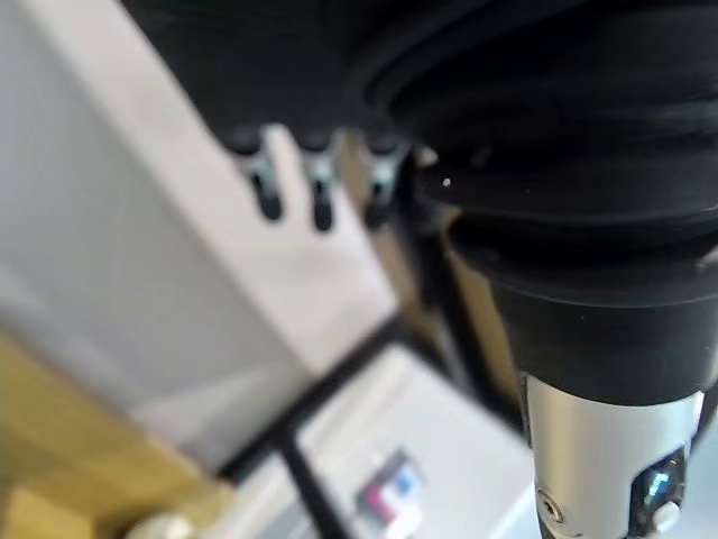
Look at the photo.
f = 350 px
Input: From the surface at x=608, y=311, how far is the surface at x=608, y=502?
A: 26 millimetres B: 56 millimetres C: 12 millimetres D: 119 millimetres
Output: B
Input: Between the surface at x=233, y=76 and the surface at x=679, y=231, which is nearer the lens?
A: the surface at x=233, y=76 B: the surface at x=679, y=231
Output: B
Input: I'm checking: the surface at x=518, y=364 further than 50 millimetres from the camera?
A: No B: Yes
Output: B
Input: Distance of the surface at x=608, y=502 from the lens?
A: 56 millimetres B: 90 millimetres
Output: B
Input: How much distance separates the camera from the surface at x=489, y=211?
A: 132 millimetres B: 65 millimetres
Output: B
Input: What's the camera's distance to the surface at x=554, y=311?
A: 76 millimetres B: 326 millimetres C: 158 millimetres D: 675 millimetres
Output: A
Input: Along the viewing direction, how far away is the surface at x=608, y=311?
A: 42 millimetres B: 70 millimetres C: 16 millimetres D: 26 millimetres
Output: B
